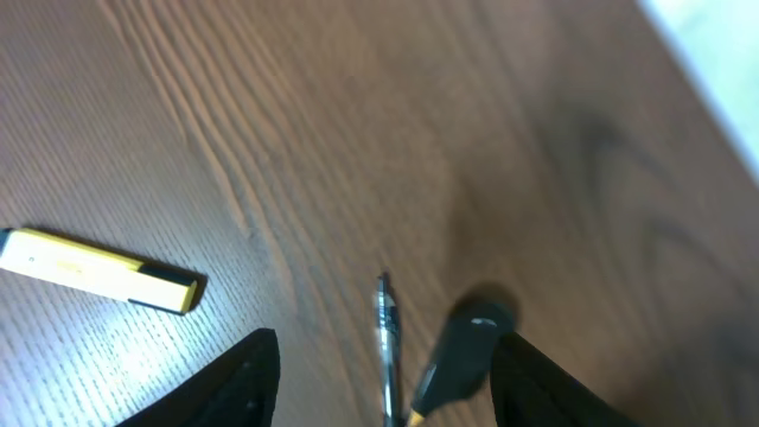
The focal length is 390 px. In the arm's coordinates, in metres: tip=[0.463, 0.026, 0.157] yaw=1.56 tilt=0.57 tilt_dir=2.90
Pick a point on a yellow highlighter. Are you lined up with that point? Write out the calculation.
Yellow highlighter: pixel (40, 255)
Where the gripper would land: (346, 286)
Gap right in the picture ~ -0.182 m
Gap up in the picture ~ 0.020 m
Picture right, in the arm's axes = (cos(yaw), sin(yaw)) = (cos(1.56), sin(1.56)) = (0.011, 1.000)
Picture up, in the arm's axes = (-sin(yaw), cos(yaw)) = (-1.000, 0.011)
Move = gap right * picture right + gap up * picture up = -0.182 * (0.011, 1.000) + 0.020 * (-1.000, 0.011) = (-0.022, -0.182) m
Target = tip + move = (0.463, 0.026) + (-0.022, -0.182) = (0.441, -0.156) m
Length of the move = sqrt((-0.022)**2 + (-0.182)**2) = 0.183 m
Lined up (within 0.02 m)? 0.183 >= 0.02, so no
